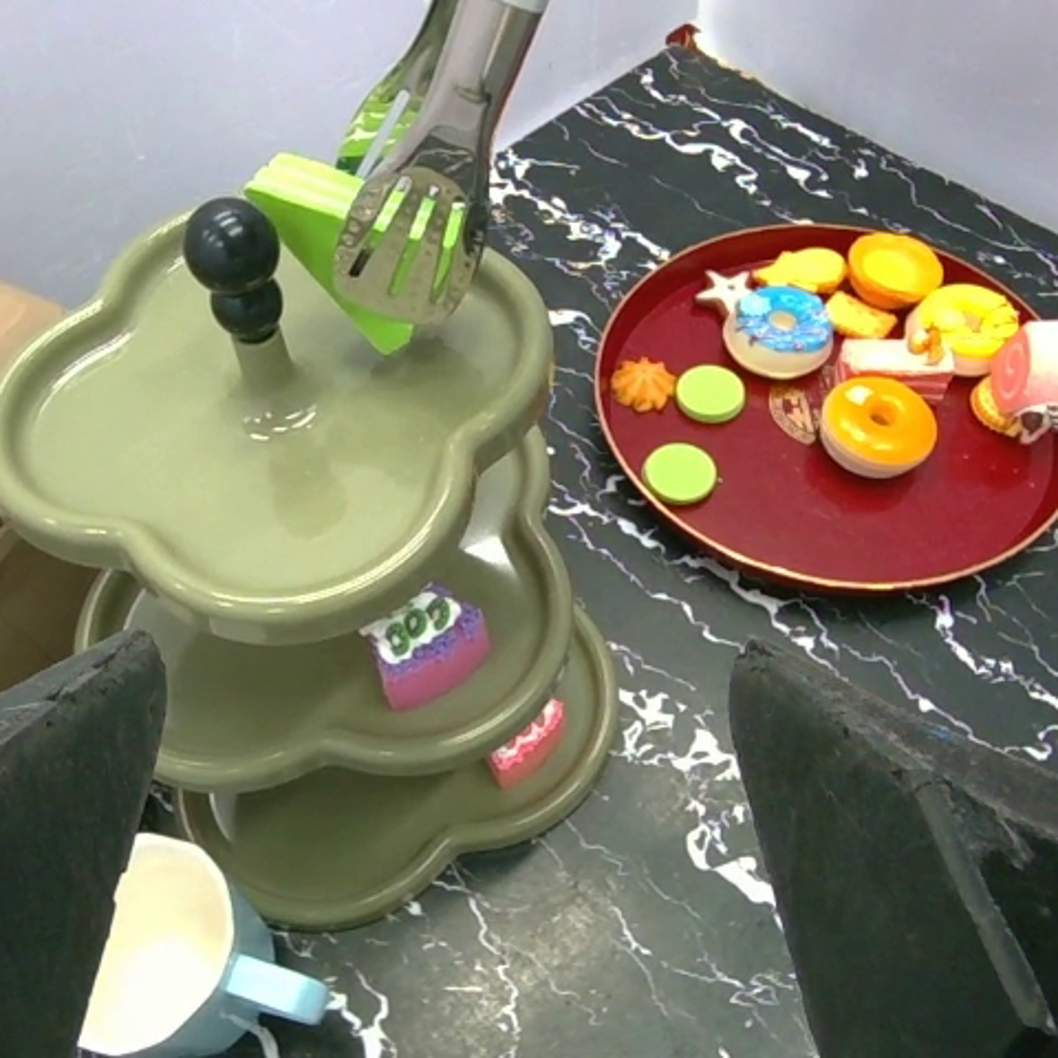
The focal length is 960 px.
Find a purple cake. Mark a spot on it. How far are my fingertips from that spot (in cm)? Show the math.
Where the fingertips would meet: pixel (443, 652), depth ≈ 14.9 cm
Purple cake: pixel (430, 642), depth ≈ 37.4 cm
Forward = object depth - fingertip depth = 37.4 - 14.9 = 22.5 cm
Right of the fingertips ≈ -0.8 cm
Down from the fingertips ≈ 2.3 cm
Straight-line distance = √(forward² + right² + down²) = √(22.5² + (-0.8)² + 2.3²) = 22.6 cm
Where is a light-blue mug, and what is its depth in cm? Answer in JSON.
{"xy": [168, 959], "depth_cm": 37.7}
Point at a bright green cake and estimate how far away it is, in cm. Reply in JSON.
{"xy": [307, 199], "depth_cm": 29.7}
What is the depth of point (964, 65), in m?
0.71
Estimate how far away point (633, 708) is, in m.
0.53
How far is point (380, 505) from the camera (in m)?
0.31
